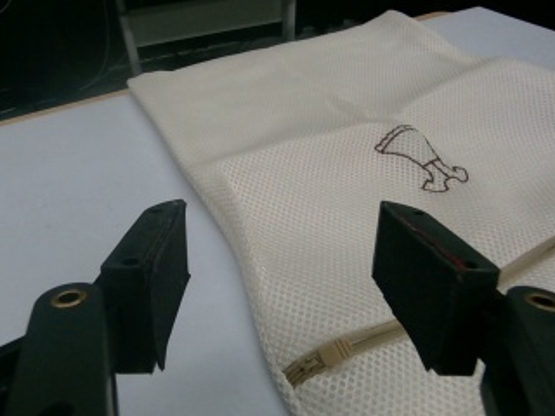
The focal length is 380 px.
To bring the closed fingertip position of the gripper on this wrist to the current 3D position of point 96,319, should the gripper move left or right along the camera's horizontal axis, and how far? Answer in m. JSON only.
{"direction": "left", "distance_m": 0.030}

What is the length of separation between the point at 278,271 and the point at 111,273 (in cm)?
17.6

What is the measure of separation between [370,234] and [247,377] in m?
0.131

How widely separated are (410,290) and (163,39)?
5.570ft

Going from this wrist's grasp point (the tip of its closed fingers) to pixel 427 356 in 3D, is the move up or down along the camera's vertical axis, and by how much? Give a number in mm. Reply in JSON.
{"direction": "down", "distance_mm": 23}

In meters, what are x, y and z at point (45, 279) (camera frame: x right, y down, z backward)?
(-0.155, 0.048, -0.239)

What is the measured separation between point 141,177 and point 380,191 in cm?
19.9

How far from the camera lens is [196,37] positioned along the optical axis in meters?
1.606

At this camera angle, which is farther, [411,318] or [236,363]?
[236,363]

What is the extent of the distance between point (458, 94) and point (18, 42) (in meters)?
1.525

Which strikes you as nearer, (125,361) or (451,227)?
(125,361)

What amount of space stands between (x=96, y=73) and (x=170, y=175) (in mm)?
1461

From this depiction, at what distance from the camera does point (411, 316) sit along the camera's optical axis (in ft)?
0.287

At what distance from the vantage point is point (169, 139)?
34.2 cm

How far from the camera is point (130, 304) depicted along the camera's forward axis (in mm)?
69

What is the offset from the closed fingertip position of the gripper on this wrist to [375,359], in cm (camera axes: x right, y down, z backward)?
(5.0, 7.1, -8.5)

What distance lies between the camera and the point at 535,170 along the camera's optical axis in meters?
0.332

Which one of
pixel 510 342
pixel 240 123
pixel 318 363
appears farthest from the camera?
pixel 240 123

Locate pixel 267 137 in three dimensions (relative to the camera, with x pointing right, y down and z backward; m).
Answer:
(-0.010, -0.066, -0.356)

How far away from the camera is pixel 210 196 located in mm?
283

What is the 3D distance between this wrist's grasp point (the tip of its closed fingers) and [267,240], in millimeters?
146

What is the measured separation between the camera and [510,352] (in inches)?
2.53

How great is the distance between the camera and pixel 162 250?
0.257ft

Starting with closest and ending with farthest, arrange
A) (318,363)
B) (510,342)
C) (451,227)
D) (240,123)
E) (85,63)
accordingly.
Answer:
(510,342) < (318,363) < (451,227) < (240,123) < (85,63)

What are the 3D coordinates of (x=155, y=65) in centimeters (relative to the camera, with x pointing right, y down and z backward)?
(-53.4, -62.3, -159.7)

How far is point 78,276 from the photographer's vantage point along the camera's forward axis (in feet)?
0.796

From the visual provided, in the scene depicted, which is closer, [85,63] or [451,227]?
[451,227]
